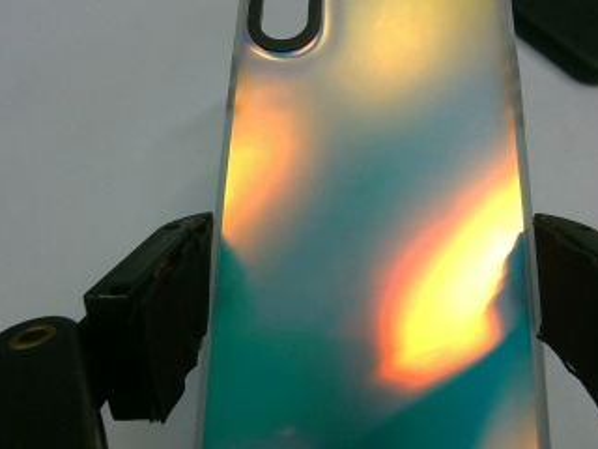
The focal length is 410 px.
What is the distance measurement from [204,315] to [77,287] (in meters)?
0.101

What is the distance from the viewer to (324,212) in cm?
8.4

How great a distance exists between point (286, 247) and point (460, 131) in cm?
4.5

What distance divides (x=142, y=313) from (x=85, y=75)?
178 millimetres

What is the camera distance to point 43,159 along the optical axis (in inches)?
7.30

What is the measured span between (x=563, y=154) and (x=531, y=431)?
0.126m

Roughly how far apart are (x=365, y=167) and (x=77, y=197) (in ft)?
0.455

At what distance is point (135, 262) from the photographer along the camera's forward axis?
76mm

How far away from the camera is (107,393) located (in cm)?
7.2

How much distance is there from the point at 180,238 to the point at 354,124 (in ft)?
0.142

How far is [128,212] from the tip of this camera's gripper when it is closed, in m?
0.106

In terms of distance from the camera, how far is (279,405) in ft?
0.249

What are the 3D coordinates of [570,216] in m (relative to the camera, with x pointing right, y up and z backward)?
(0.105, 0.003, -0.147)

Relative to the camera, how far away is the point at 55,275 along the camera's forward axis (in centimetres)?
16.3

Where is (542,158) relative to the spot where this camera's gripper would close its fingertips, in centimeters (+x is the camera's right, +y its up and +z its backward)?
(8.1, 3.5, -4.6)

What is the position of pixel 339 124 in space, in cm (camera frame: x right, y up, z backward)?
(0.9, 2.2, -8.8)

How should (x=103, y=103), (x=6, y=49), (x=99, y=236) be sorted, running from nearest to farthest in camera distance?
(x=99, y=236) < (x=103, y=103) < (x=6, y=49)

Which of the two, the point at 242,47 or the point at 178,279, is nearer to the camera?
the point at 178,279

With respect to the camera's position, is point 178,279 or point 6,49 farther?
point 6,49

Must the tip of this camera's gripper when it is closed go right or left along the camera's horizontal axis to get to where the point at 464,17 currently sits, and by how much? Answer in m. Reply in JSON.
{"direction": "right", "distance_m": 0.020}

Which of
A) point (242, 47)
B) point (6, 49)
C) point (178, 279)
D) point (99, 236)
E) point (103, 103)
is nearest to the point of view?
point (178, 279)

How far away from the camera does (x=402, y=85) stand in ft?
0.294

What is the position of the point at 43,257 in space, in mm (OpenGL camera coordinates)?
(-99, -13, -166)

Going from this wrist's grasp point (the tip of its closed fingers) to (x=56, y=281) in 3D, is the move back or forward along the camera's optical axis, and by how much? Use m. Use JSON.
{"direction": "forward", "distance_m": 0.049}

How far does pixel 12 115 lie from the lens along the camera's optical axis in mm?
198

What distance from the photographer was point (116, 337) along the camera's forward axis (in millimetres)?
68

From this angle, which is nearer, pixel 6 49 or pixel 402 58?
pixel 402 58
